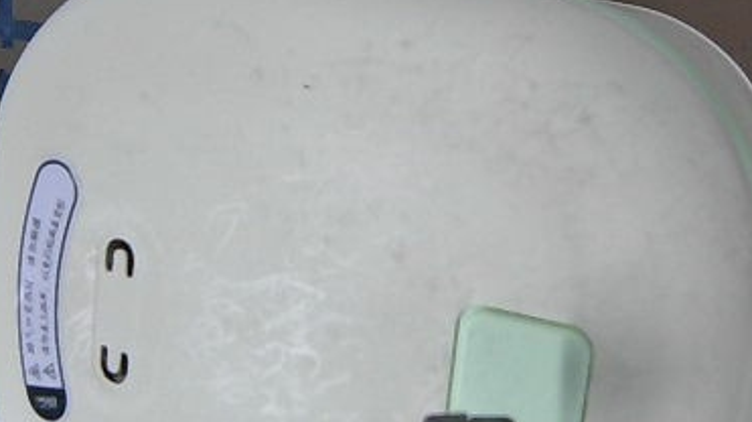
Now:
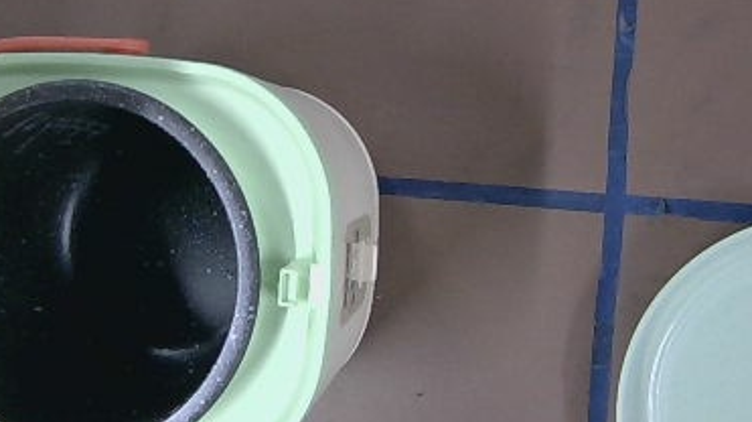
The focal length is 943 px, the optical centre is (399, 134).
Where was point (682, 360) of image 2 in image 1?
out of view
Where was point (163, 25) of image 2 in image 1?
out of view
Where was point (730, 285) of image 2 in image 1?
out of view
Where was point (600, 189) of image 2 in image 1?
out of view
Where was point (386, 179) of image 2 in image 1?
out of view
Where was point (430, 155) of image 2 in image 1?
out of view
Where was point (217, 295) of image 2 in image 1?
hidden
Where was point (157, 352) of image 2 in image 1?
hidden
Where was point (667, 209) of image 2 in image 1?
out of view
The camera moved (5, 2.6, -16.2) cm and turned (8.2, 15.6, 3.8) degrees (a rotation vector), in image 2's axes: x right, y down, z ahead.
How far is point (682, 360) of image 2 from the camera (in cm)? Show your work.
Same point in image 1: out of view, so can't triangulate
Depth by eye ≈ 47.5 cm
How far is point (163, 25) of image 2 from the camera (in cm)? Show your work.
Same point in image 1: out of view, so can't triangulate
Depth by eye ≈ 53.2 cm
